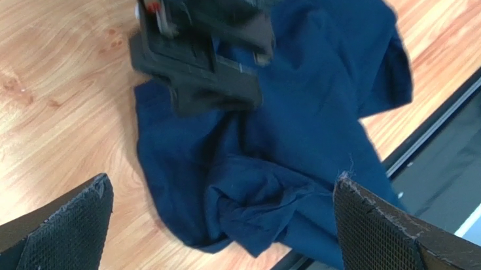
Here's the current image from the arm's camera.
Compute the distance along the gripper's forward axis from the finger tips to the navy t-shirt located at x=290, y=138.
Approximately 6.6 in.
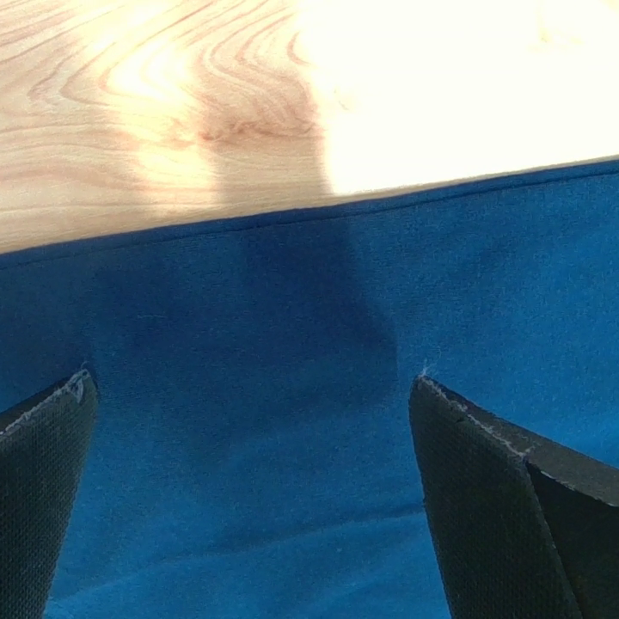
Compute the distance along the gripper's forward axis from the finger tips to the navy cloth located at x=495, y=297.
Approximately 0.8 in.
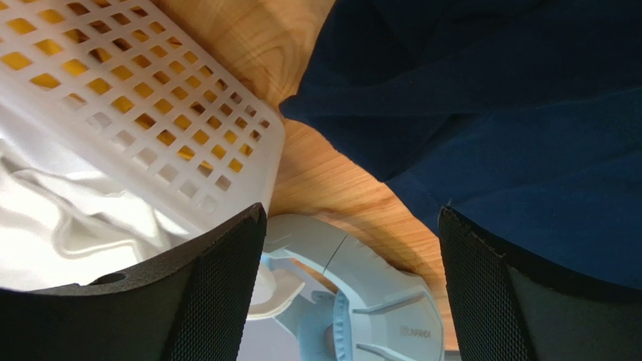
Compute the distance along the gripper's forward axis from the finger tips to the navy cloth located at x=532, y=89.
Approximately 1.9 in.
